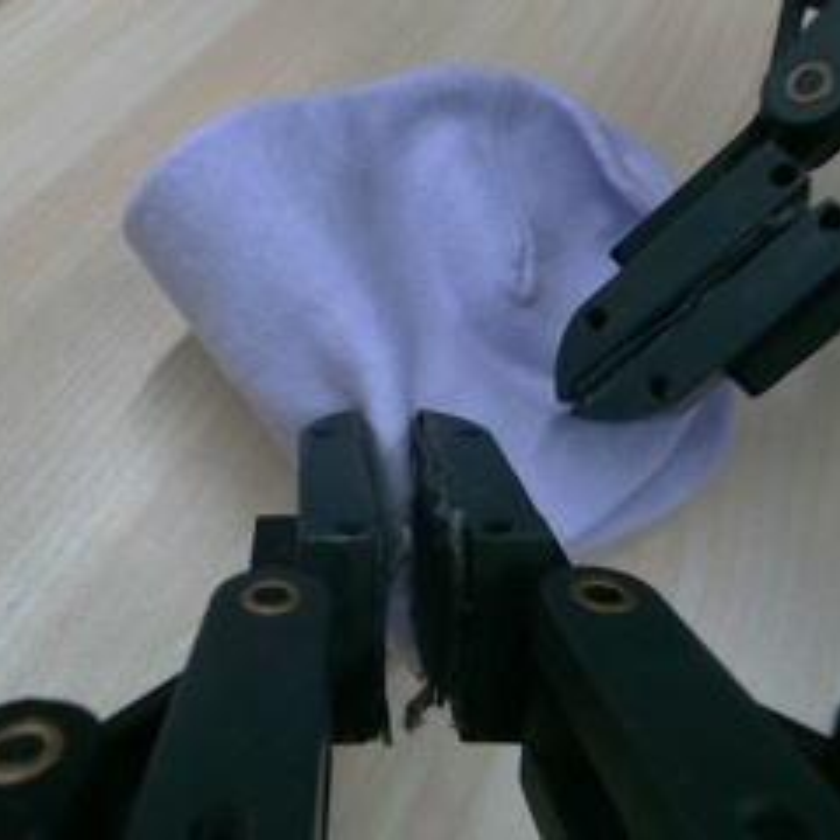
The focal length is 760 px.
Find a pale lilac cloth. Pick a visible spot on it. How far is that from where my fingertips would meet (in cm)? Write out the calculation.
Where the fingertips would meet: at (393, 470), depth ≈ 11.4 cm
Pale lilac cloth: at (411, 229), depth ≈ 11.9 cm
Forward = object depth - fingertip depth = 11.9 - 11.4 = 0.5 cm
Right of the fingertips ≈ 0.3 cm
Down from the fingertips ≈ -3.8 cm
Distance = √(forward² + right² + down²) = √(0.5² + 0.3² + (-3.8)²) = 3.8 cm
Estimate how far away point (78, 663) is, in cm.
11.4
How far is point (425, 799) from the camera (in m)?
0.113
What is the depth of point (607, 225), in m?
0.135
